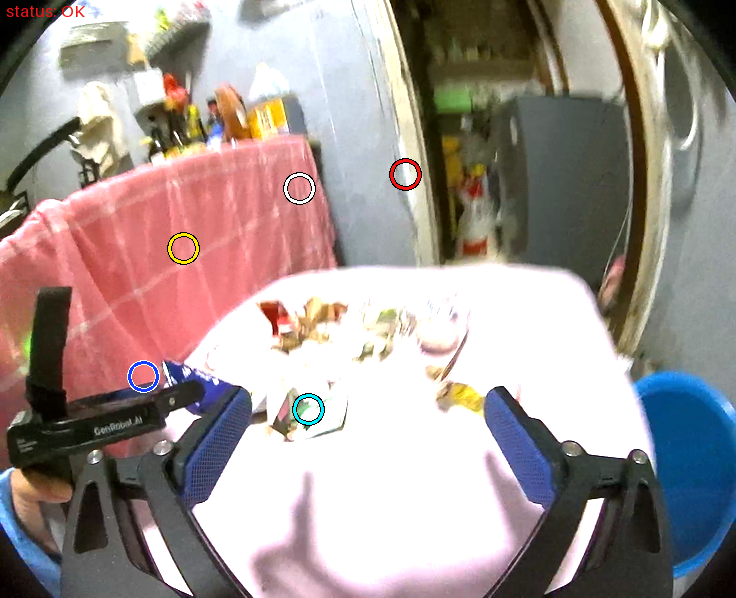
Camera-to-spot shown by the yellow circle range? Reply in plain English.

From the viewpoint of this photo, the spot shown by the yellow circle is 320 mm away.

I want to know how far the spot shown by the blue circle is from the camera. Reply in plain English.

Seen from the camera, the spot shown by the blue circle lies at a depth of 258 mm.

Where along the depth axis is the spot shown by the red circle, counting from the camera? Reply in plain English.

The distance from the camera to the spot shown by the red circle is 642 mm.

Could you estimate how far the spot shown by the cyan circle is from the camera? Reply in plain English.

The z-distance from the camera to the spot shown by the cyan circle is 194 mm.

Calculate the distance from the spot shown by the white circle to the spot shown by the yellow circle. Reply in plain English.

Taking depth into account, the spot shown by the white circle and the spot shown by the yellow circle are 317 mm apart.

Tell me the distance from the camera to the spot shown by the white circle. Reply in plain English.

The distance between the camera and the spot shown by the white circle comes out to 563 mm.

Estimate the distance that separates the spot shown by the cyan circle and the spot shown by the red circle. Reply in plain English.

distance from the spot shown by the cyan circle to the spot shown by the red circle is roughly 619 mm

